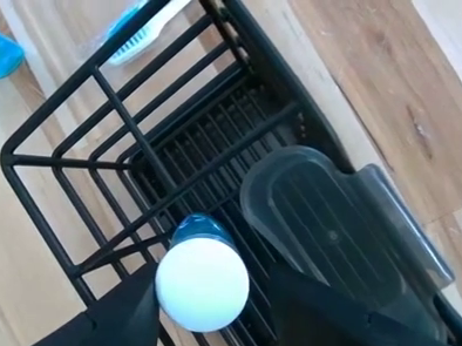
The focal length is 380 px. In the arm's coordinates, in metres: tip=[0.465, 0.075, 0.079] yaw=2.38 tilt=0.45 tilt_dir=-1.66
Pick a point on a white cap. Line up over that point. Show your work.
White cap: pixel (202, 282)
Where the gripper would land: (221, 274)
Offset right in the image ~ 0.000 m
Offset up in the image ~ 0.003 m
Image right, in the arm's axes = (cos(yaw), sin(yaw)) = (cos(2.38), sin(2.38)) = (-0.724, 0.690)
Image up, in the arm's axes = (-sin(yaw), cos(yaw)) = (-0.690, -0.724)
Move = offset right * image right + offset up * image up = 0.000 * (-0.724, 0.690) + 0.003 * (-0.690, -0.724) = (-0.002, -0.002) m
Target = tip + move = (0.465, 0.075) + (-0.002, -0.002) = (0.463, 0.073) m
Length of the move = sqrt((-0.002)**2 + (-0.002)**2) = 0.003 m
Lined up already (within 0.02 m)? 0.003 < 0.02, so yes
